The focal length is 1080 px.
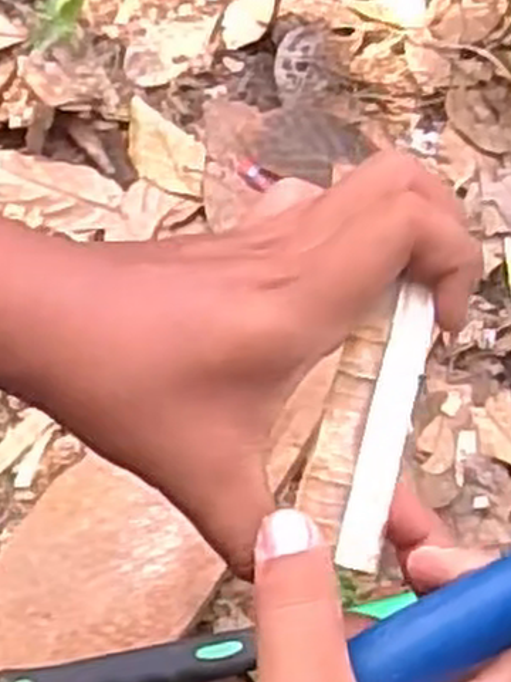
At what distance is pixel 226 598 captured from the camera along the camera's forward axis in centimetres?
61.8

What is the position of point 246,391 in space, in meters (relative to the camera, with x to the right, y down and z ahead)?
(-0.002, 0.015, 0.325)

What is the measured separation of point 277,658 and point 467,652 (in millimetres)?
55

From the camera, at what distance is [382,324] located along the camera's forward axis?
33.3 cm

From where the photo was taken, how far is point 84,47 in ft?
2.836

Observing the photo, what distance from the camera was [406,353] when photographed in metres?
0.332

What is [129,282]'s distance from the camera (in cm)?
33.0

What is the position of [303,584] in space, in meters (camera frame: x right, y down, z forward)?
(0.013, 0.067, 0.301)

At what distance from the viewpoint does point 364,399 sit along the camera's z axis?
13.00 inches

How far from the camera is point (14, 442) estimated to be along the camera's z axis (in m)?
0.695

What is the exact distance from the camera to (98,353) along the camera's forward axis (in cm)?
32.2

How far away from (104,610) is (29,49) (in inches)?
18.66

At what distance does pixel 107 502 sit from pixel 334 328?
0.337 meters

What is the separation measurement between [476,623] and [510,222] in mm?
492

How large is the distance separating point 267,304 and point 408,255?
0.148 ft

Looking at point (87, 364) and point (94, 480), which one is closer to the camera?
point (87, 364)

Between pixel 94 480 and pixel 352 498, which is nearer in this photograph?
pixel 352 498

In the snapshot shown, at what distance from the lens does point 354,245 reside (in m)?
0.327

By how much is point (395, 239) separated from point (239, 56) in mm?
560

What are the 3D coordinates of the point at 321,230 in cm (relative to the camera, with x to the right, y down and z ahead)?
(2.1, -3.4, 33.7)
